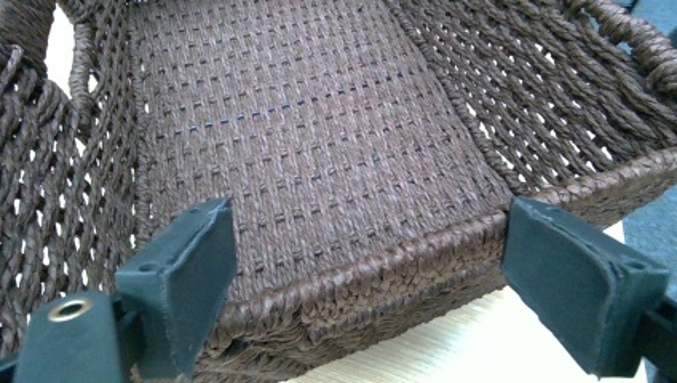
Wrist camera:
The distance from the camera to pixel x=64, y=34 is 0.351 m.
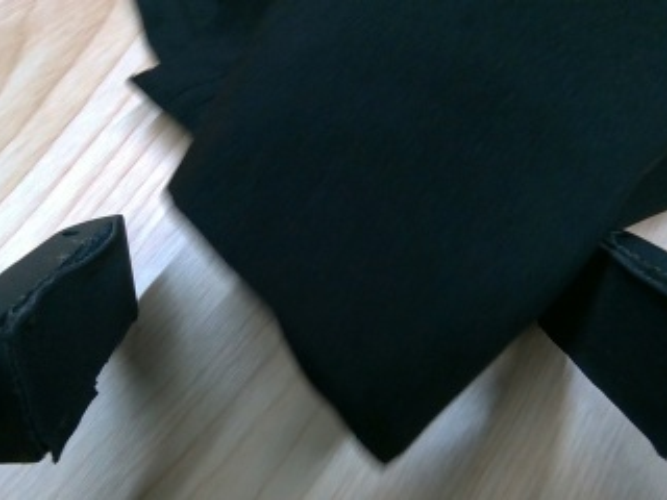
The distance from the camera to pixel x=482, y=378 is 0.099 m.
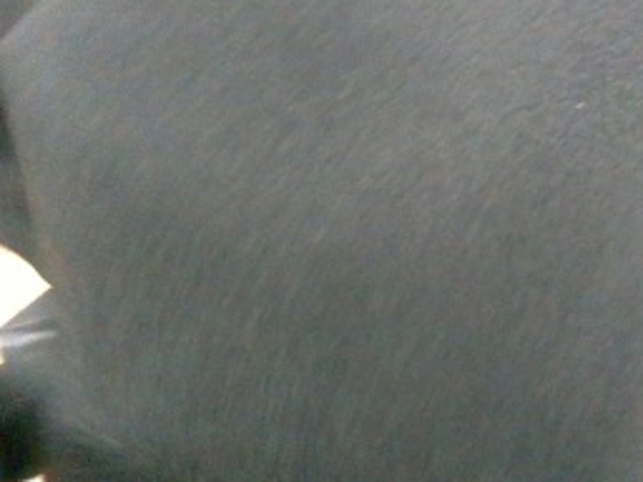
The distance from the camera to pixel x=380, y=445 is 0.065 m.
